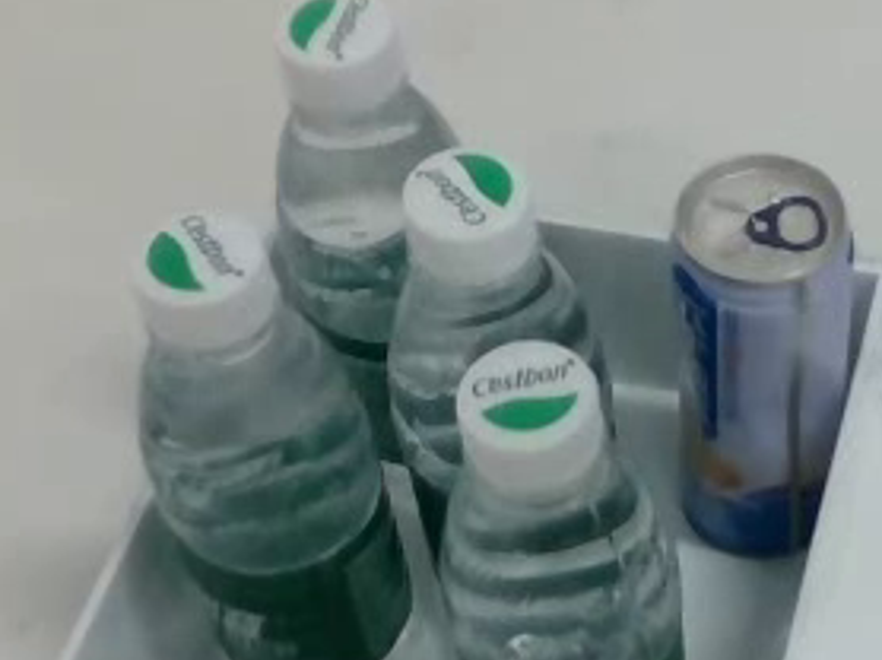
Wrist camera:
I'd like to know the width of the can at column 759, row 347. Measure in centimetres. 4.8 centimeters
